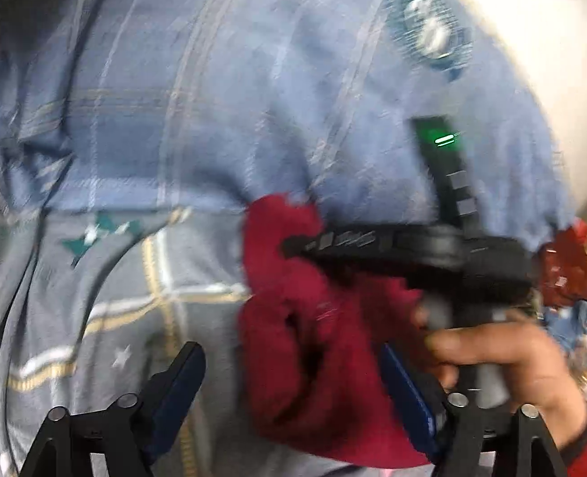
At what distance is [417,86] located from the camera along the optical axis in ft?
0.808

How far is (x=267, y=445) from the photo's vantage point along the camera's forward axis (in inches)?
4.87

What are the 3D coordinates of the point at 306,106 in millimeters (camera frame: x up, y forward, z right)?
(127, 245, 12)

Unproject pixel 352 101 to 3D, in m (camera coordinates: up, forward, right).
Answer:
(0.136, 0.248, 0.058)

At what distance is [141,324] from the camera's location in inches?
5.77

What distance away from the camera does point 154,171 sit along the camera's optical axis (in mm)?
225

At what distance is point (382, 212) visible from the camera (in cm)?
31.7

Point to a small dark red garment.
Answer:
(310, 350)

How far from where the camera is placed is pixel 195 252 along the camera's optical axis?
0.667ft

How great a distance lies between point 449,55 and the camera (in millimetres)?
232

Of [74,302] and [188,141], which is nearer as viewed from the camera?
[74,302]

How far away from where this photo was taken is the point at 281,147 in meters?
0.250

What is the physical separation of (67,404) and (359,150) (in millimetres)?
305

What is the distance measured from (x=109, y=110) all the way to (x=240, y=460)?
0.896ft

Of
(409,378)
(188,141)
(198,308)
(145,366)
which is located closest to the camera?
(409,378)

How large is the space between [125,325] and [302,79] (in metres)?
0.246

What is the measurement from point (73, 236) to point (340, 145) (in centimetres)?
25.5

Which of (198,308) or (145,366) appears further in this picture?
(198,308)
